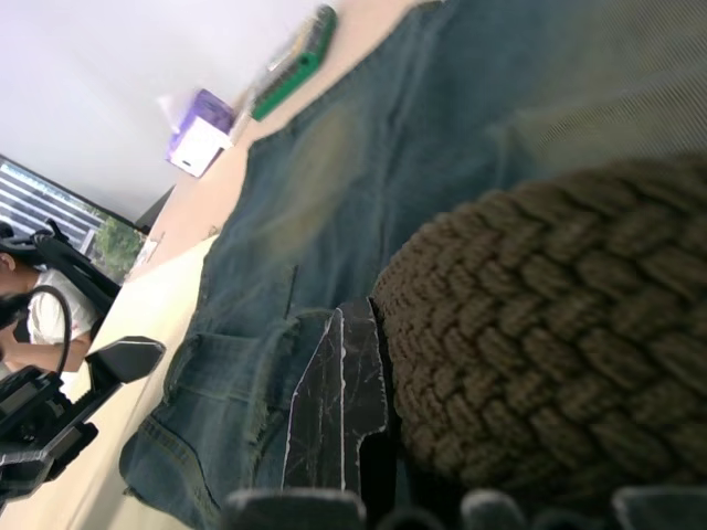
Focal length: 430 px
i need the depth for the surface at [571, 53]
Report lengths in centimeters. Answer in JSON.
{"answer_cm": 19}

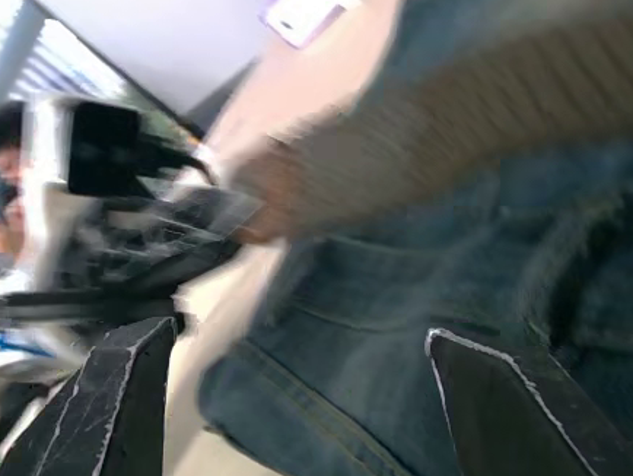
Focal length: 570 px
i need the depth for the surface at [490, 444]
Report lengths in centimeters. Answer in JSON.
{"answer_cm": 8}

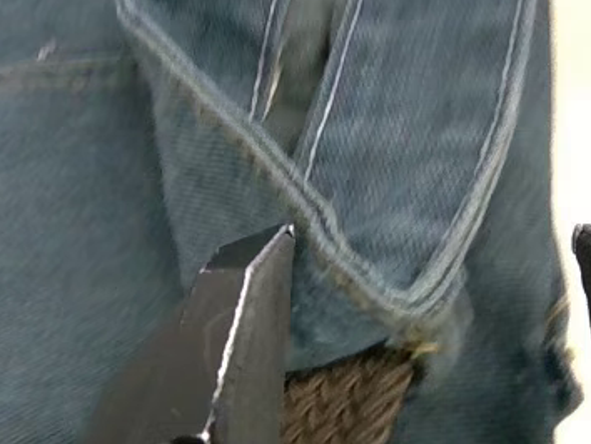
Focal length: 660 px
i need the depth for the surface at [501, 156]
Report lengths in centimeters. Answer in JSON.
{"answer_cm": 11}

